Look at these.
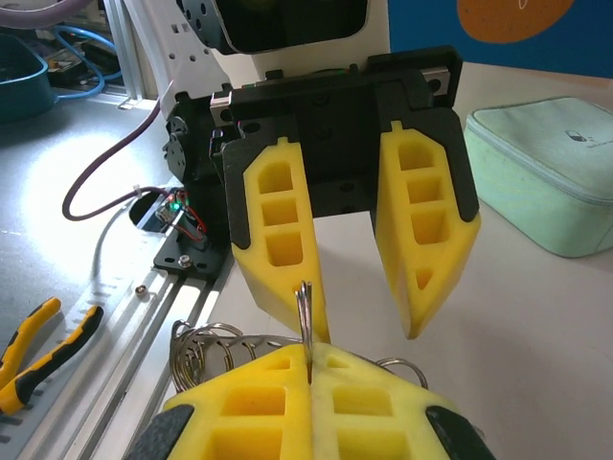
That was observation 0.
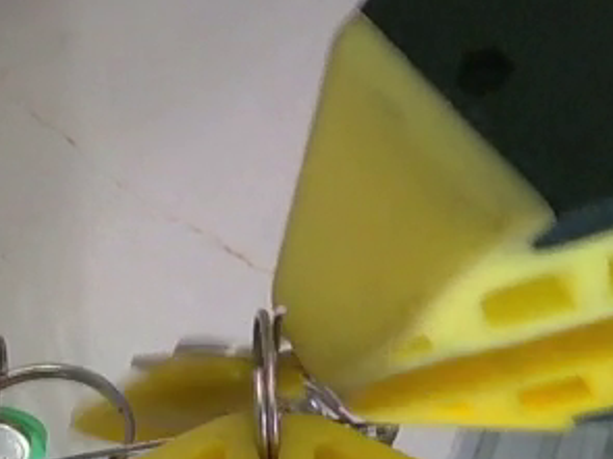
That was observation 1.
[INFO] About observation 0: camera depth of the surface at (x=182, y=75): 0.345 m
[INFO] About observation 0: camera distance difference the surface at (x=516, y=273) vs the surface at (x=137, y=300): 0.061 m
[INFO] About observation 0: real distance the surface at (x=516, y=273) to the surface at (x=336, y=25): 0.392 m
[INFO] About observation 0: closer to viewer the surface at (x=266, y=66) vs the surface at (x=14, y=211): The surface at (x=266, y=66)
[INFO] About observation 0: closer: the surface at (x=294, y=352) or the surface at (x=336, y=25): The surface at (x=294, y=352)
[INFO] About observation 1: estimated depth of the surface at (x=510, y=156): 0.079 m
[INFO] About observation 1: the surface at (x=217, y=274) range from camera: 0.306 m
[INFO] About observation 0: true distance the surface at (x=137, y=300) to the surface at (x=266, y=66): 0.287 m
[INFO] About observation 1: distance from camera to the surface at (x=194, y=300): 0.297 m
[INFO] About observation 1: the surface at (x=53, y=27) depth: 0.304 m
